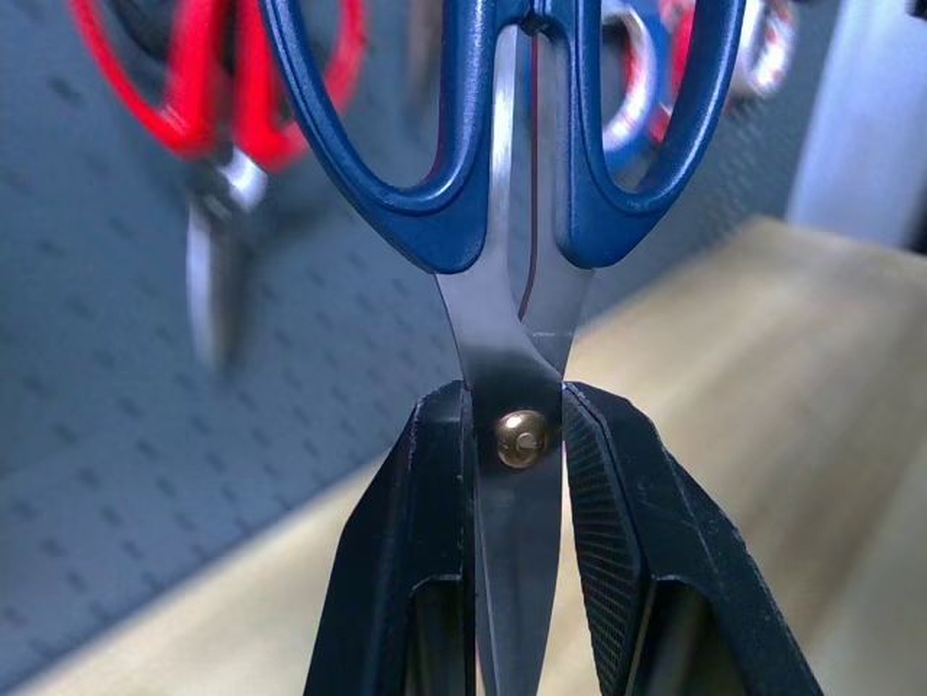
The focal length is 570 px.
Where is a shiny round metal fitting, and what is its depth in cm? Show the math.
Location: (523, 431)
Endpoints: (522, 411), (522, 467)
Span in pixels = 467 - 411 = 56 px
Real span ≈ 1.0 cm
Distance from the camera = focal length · real span / span in pixels = 570 · 1.0 / 56 = 10.2 cm
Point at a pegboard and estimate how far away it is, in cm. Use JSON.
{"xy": [142, 464], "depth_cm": 27.5}
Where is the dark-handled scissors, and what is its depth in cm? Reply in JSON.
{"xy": [449, 550], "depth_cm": 6.2}
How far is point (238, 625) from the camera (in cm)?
26.0
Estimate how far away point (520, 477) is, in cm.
10.3
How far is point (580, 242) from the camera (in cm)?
9.3
